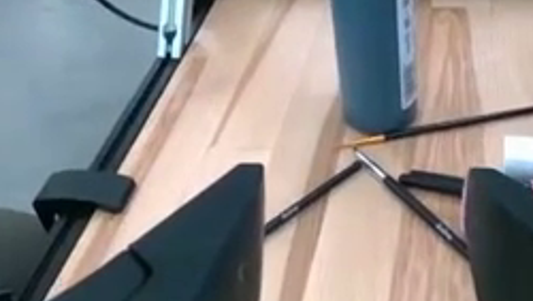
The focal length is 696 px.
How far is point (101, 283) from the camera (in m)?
0.067
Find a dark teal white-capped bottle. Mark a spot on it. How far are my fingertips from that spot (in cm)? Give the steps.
Where the fingertips would meet: pixel (367, 193), depth ~ 10.9 cm
Dark teal white-capped bottle: pixel (370, 1), depth ~ 38.6 cm
Forward = object depth - fingertip depth = 38.6 - 10.9 = 27.7 cm
Right of the fingertips ~ 2.8 cm
Down from the fingertips ~ -5.9 cm
Distance = sqrt(forward**2 + right**2 + down**2) = sqrt(27.7**2 + 2.8**2 + (-5.9)**2) = 28.5 cm
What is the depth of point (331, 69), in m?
0.508
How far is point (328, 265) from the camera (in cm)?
37.1
